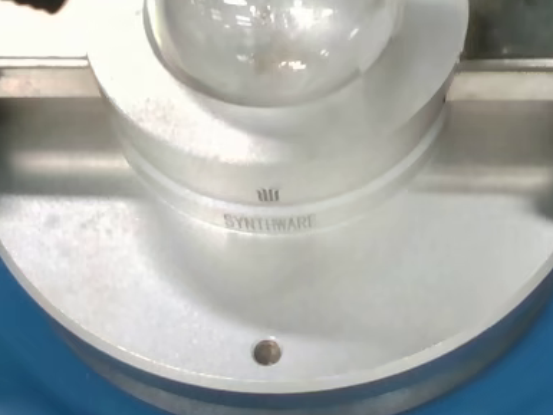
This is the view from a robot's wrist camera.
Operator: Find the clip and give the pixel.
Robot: No clip visible
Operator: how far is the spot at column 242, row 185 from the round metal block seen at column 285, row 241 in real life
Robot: About 0.018 meters
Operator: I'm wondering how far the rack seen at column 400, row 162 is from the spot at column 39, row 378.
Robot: No rack visible
